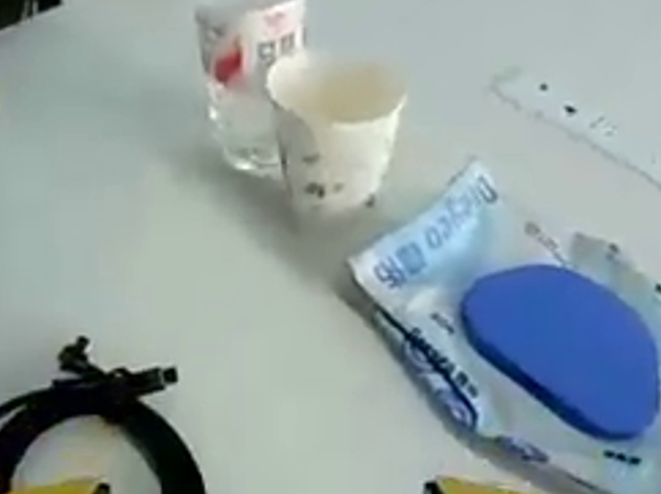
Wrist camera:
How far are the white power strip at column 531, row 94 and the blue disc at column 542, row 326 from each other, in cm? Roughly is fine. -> 23
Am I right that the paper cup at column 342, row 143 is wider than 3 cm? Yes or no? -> Yes
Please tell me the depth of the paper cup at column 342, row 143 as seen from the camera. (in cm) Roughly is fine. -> 25
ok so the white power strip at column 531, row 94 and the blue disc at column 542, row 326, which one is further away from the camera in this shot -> white power strip
